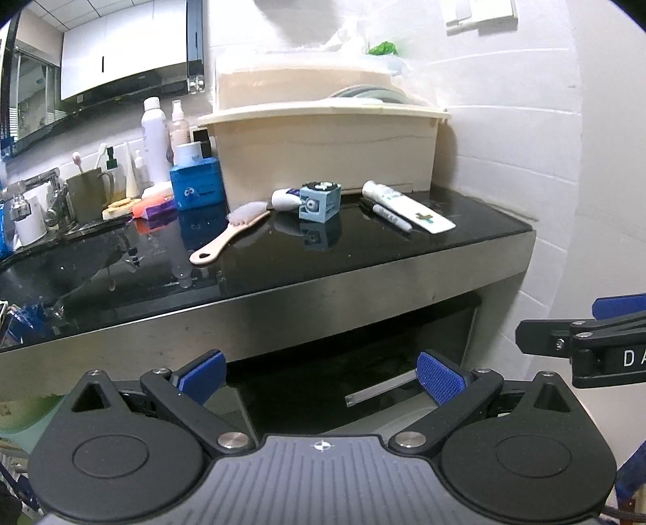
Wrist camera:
Given 600 mm, is the white tiled wall at (557, 182) nearer the camera than that? -> yes
Estimate the distance between the camera and the large beige lidded bin at (323, 150). In mm, please. Number only. -> 419
Is the point at (420, 113) nearer than 1000 mm to the camera or not? -> yes
Could you estimate how far the small blue cube-shaped box at (320, 202) is from the camera? In mm, please. Number only. -> 366
Give the 3D distance separating the white marker pen at (391, 216) and the green cross at (408, 206). In mm, please. Number only. -> 46
Depth check: is the white marker pen at (391, 216) in front of the point at (375, 286) from the camera's point of view? -> no
How far from the camera would you say the green cross at (408, 206) is? In mm, please. Number only. -> 393
Depth of the black countertop at (283, 259) from the viewer? In mm, please. Number only. -> 295
